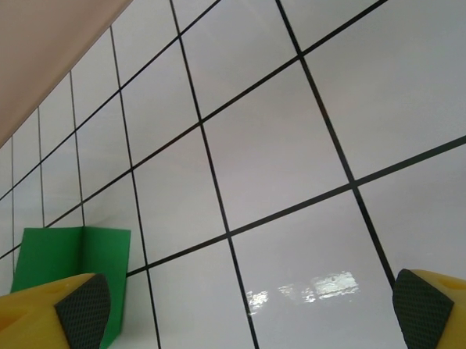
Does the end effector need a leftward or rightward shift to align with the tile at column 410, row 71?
Right

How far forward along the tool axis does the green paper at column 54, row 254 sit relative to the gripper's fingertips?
About 184 millimetres

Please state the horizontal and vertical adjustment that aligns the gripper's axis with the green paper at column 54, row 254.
205 millimetres left, then 150 millimetres down

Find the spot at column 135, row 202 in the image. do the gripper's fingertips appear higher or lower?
Lower

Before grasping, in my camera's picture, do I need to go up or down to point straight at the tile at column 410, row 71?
Up

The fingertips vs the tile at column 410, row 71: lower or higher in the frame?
Lower

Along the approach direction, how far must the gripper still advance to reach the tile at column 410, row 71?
About 117 millimetres

